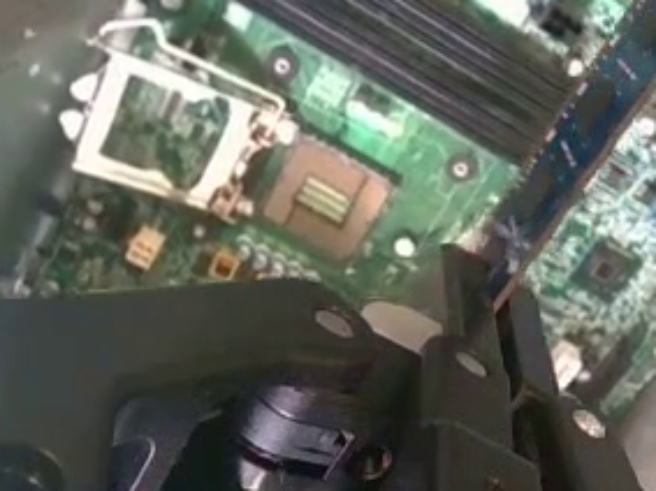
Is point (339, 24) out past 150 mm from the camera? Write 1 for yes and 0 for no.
1
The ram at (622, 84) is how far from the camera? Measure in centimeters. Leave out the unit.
14.2
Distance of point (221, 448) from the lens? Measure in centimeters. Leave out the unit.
10.7
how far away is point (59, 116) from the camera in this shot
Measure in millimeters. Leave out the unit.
334
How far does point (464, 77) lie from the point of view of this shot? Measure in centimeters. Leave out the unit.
32.8
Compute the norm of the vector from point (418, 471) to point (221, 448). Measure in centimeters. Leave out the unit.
2.6
